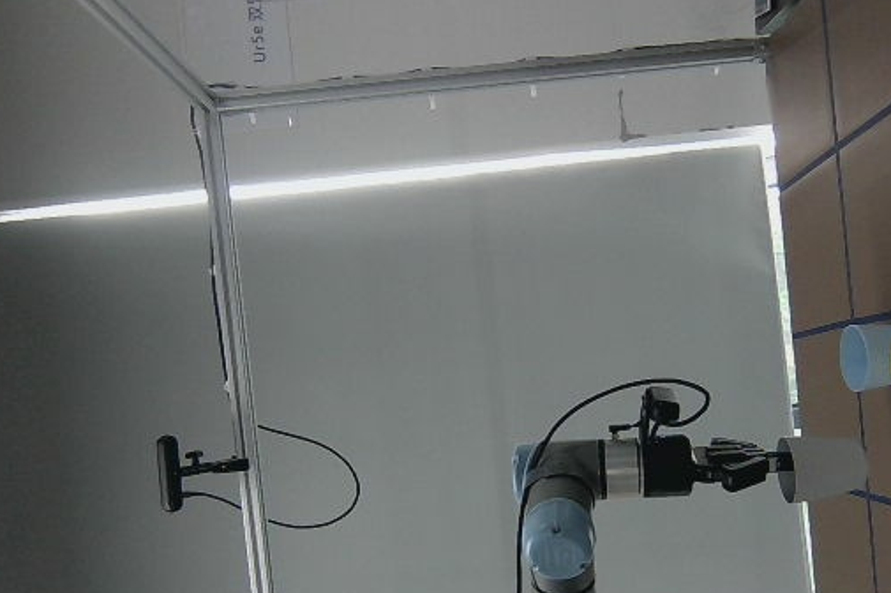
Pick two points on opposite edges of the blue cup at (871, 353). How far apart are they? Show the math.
Physical size ~ 6.9 cm
Edges: (871, 325), (871, 387)
Size in the image = 387 - 325 = 62 px
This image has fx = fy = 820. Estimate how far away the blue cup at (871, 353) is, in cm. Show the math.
Depth = focal length * physical size / size in the image = 820 * 6.9 / 62 = 91.3 cm
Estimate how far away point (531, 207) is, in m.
2.127
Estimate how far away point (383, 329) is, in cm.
213.5
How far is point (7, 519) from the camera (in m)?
2.213
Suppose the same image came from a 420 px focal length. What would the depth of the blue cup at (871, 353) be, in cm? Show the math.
Depth = focal length * physical size / size in the image = 420 * 6.9 / 62 = 46.7 cm
